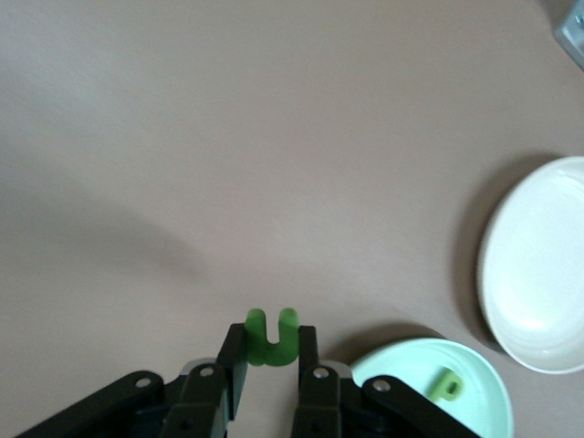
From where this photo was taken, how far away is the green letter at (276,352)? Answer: 15.1 centimetres.
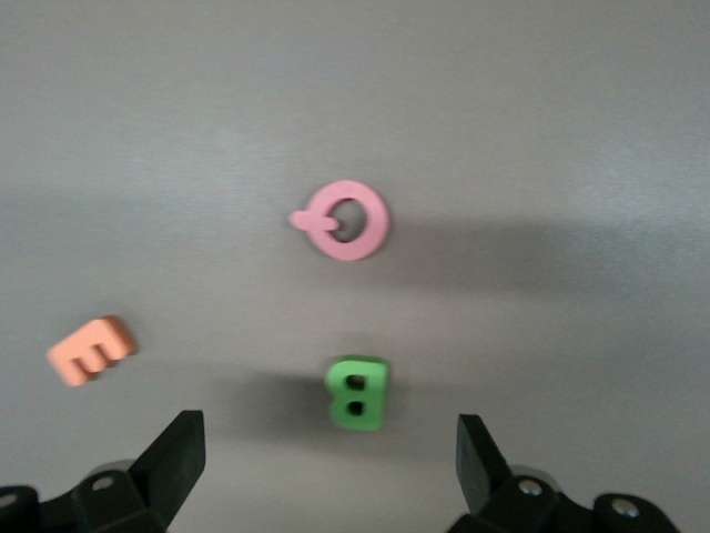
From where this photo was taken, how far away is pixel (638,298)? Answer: 18.4 centimetres.
